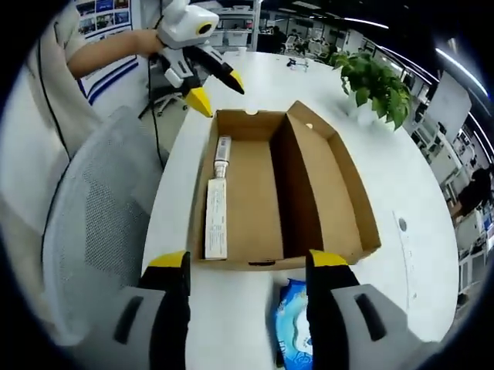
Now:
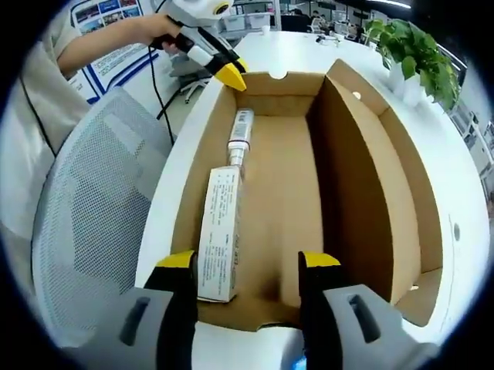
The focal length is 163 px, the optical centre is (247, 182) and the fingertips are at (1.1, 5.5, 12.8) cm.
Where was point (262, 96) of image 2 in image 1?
[237, 126]
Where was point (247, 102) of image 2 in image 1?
[226, 130]
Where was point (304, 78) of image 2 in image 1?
[270, 115]
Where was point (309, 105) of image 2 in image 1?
[272, 133]
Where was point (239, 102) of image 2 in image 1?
[221, 130]
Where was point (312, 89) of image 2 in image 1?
[275, 122]
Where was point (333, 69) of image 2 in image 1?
[292, 108]
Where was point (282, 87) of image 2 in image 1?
[253, 120]
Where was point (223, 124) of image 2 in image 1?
[212, 149]
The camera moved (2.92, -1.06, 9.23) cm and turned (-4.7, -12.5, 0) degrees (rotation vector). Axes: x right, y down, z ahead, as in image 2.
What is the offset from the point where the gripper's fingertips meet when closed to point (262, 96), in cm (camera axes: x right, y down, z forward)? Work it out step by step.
In image 1: (237, 126)
Lens distortion: too large to triangulate
Depth ≈ 24.0 cm
Right of the camera ≈ 2.4 cm
Down from the camera ≈ -14.0 cm
Offset = (right, down, depth) - fingertips = (2.4, -14.0, 24.0) - (1.1, 5.5, 12.8) = (1.3, -19.5, 11.2) cm
Is that point where the fingertips would close? no
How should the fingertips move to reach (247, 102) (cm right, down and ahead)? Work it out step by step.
In image 1: (226, 130)
Lens distortion: too large to triangulate
Depth ≈ 25.4 cm
Right of the camera ≈ 0.0 cm
Down from the camera ≈ -13.5 cm
Offset = (right, down, depth) - fingertips = (0.0, -13.5, 25.4) - (1.1, 5.5, 12.8) = (-1.1, -19.0, 12.6) cm
Is that point where the fingertips would close? no
